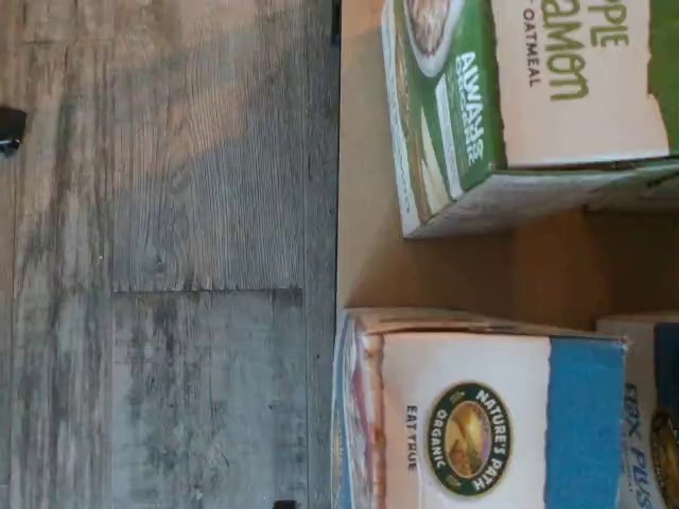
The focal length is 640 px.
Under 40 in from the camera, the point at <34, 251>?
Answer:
yes
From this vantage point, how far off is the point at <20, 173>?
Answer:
17.7 in
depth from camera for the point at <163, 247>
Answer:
17.5 in
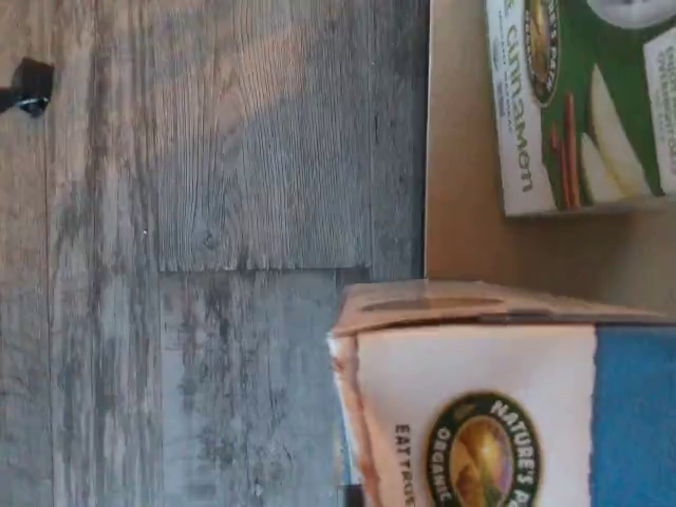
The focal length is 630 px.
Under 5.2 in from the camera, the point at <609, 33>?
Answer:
no
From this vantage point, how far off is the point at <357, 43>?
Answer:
15.4 in
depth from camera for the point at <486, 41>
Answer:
12.2 in
